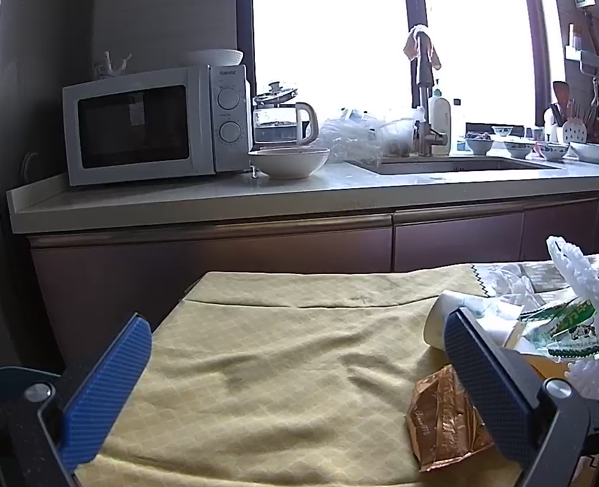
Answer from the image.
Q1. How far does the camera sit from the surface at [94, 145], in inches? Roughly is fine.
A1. Somewhere near 29 inches.

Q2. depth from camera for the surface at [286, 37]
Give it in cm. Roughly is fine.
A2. The depth is 116 centimeters.

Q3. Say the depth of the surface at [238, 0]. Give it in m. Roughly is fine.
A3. Estimated at 1.06 meters.

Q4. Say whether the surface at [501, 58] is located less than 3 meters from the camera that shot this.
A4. yes

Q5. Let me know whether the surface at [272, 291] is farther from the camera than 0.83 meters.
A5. no

